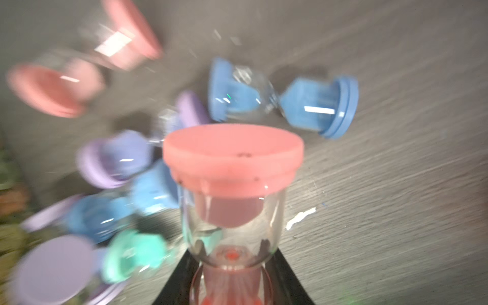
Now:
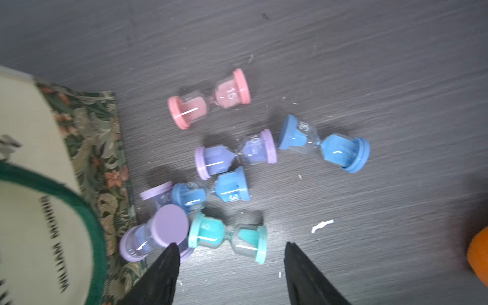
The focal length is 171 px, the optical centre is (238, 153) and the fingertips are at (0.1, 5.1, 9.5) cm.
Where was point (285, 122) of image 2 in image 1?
[210, 75]
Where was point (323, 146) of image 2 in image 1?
[285, 104]
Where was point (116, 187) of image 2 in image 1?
[13, 213]
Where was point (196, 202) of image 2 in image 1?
[113, 221]
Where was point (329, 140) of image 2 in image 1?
[293, 91]
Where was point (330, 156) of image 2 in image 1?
[297, 119]
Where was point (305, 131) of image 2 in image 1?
[251, 84]
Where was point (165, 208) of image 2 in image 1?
[46, 246]
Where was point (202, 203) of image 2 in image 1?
[128, 217]
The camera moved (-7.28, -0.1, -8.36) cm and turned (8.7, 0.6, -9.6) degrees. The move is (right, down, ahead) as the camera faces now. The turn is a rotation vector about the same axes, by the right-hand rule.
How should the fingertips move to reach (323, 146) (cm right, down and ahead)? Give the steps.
Same point in image 1: (285, 104)
Lens distortion: small
With the camera's turn undone = (285, 104) rotated by (-8.7, -0.6, 9.6) degrees = (287, 139)
Disparity in x = 287 - 323 = -36 px
Pixels from centre = 287 - 238 = 49 px
Depth = (focal length * move right - pixels from centre * move ahead) / disparity = (171 * (-7.28) - 49 * (-8.36)) / (-36) = (-1244.88 - (-409.64)) / (-36) = -835.24 / (-36) = 23.2 cm
Right of the camera ≈ 11.7 cm
Down from the camera ≈ -0.8 cm
From the fingertips = (right, down, depth) - fingertips = (11.7, -0.8, 23.2) - (0.1, 5.1, 9.5) = (11.6, -5.9, 13.7) cm
Between the fingers? no
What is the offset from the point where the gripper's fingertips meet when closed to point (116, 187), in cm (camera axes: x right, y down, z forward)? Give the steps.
Same point in image 1: (13, 213)
Lens distortion: small
With the camera's turn undone = (13, 213) rotated by (-8.7, -0.6, 9.6) degrees = (-13, 203)
Disparity in x = -13 - 116 = -129 px
Pixels from centre = -13 - 238 = -251 px
Depth = (focal length * move right - pixels from centre * move ahead) / disparity = (171 * (-7.28) - (-251) * (-8.36)) / (-129) = (-1244.88 - 2098.36) / (-129) = -3343.24 / (-129) = 25.9 cm
Right of the camera ≈ -18.5 cm
Down from the camera ≈ 4.8 cm
From the fingertips = (right, down, depth) - fingertips = (-18.5, 4.8, 25.9) - (0.1, 5.1, 9.5) = (-18.6, -0.3, 16.4) cm
Between the fingers? no
